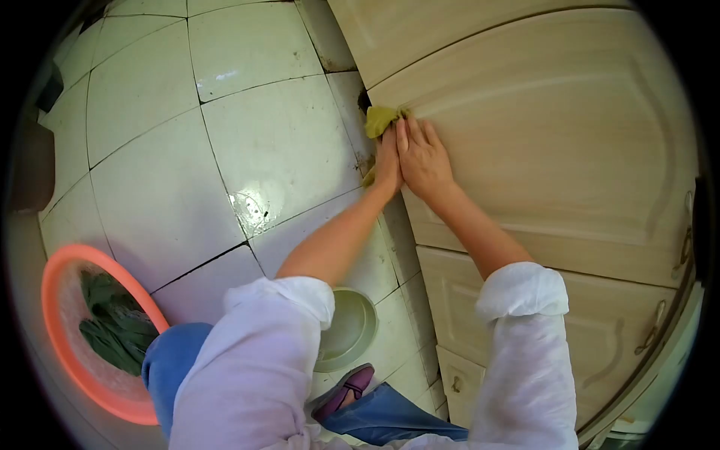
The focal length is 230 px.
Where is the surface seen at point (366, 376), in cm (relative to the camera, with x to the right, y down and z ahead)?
(2.4, 43.0, 57.5)

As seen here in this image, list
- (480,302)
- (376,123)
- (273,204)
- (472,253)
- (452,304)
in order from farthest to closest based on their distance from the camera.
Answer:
(452,304), (273,204), (376,123), (472,253), (480,302)

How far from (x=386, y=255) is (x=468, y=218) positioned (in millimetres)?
344

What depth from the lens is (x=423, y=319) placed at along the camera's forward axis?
0.69 metres

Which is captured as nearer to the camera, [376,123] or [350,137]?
[376,123]

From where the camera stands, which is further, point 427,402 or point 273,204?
point 427,402

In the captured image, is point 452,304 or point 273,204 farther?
point 452,304

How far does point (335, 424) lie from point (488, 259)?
1.806ft

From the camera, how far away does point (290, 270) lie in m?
0.28

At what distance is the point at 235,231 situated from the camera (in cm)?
40.5

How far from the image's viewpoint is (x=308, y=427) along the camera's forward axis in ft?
0.50

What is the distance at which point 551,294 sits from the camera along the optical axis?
16.9 cm

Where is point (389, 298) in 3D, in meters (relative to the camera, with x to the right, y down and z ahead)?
(0.085, 0.190, 0.614)

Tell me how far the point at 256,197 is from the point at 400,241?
1.245ft

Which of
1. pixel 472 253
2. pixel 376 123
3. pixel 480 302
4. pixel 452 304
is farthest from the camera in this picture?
pixel 452 304

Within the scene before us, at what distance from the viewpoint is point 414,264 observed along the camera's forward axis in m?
0.64

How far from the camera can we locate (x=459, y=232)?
0.28m

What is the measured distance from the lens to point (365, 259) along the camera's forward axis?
55.0 cm

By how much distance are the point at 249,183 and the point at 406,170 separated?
0.30m

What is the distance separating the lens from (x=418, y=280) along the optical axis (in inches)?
25.85

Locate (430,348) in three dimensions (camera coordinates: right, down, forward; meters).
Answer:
(0.266, 0.437, 0.738)

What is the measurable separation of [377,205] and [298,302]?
19.8cm

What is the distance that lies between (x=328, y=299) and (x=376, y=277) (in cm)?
32.8
